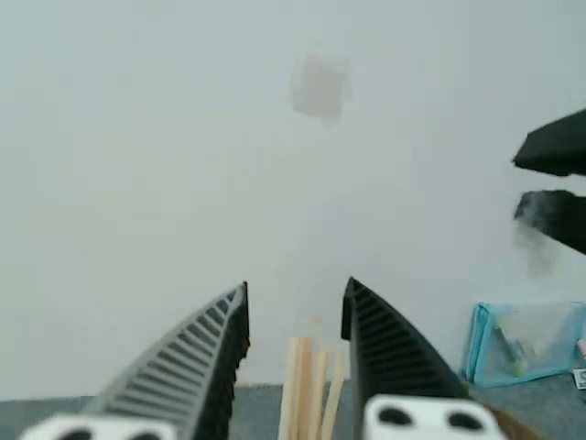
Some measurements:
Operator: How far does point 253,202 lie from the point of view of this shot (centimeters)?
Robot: Around 42 centimeters.
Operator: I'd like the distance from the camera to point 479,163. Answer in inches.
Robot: About 20 inches from the camera.
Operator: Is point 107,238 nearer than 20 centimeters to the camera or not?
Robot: nope
